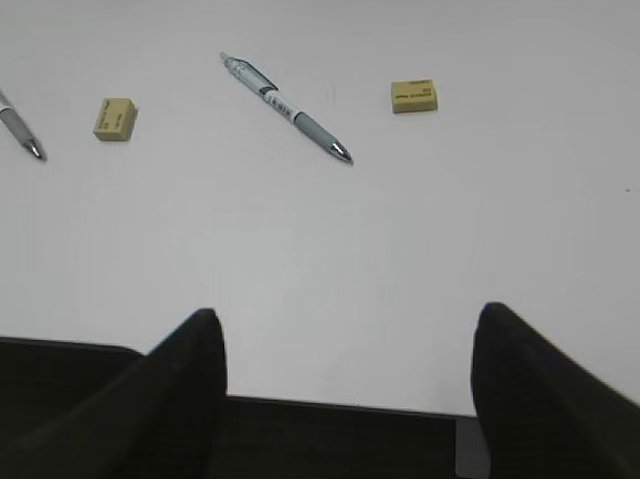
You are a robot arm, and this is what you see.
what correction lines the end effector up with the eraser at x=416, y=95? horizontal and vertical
right 5.5 cm; up 0.0 cm
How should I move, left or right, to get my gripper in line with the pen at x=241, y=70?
left
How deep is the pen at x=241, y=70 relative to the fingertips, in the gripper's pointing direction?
34.6 cm
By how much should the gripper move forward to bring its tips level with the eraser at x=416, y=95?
31.0 cm
